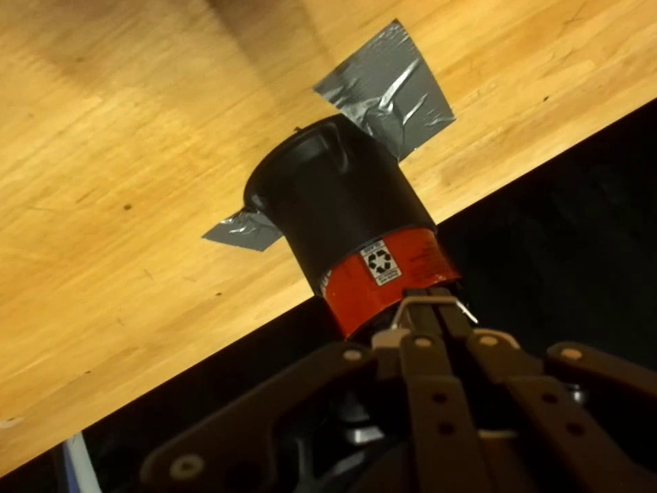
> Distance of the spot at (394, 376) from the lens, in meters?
approx. 0.116 meters
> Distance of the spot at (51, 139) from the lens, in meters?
approx. 0.188 meters
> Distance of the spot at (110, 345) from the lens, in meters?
approx. 0.398 meters
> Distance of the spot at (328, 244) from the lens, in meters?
approx. 0.260 meters
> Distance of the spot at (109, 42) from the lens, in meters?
approx. 0.164 meters
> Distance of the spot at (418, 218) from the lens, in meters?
approx. 0.273 meters
